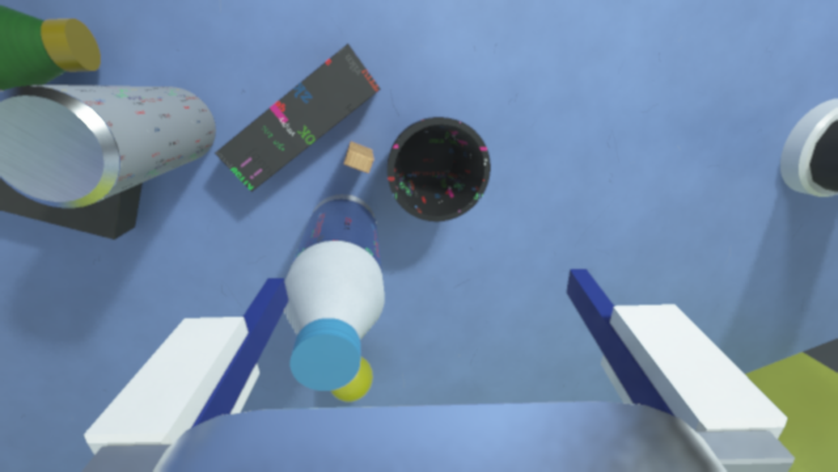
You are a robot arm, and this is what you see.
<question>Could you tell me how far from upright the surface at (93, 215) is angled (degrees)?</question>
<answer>90°</answer>
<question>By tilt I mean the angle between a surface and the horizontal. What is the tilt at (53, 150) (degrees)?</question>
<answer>0°</answer>
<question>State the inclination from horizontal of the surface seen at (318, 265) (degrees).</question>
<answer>66°</answer>
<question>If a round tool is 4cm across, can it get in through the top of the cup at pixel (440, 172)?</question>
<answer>Yes</answer>
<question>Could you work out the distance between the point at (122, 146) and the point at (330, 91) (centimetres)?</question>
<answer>13cm</answer>
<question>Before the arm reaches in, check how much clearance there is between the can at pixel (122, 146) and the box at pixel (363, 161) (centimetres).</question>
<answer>10cm</answer>
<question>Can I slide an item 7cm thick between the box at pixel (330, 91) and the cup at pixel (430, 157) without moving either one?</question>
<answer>No</answer>
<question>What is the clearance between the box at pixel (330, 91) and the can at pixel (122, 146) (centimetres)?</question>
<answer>1cm</answer>
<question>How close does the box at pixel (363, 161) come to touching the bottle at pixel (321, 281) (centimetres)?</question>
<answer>3cm</answer>
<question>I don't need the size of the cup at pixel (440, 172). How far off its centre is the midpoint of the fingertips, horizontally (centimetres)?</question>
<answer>3cm</answer>
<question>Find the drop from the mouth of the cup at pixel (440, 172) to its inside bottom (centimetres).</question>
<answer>6cm</answer>
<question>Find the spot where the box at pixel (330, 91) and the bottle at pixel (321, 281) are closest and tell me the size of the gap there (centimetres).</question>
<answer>4cm</answer>
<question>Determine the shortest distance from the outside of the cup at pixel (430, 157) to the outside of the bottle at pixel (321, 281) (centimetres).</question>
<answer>3cm</answer>
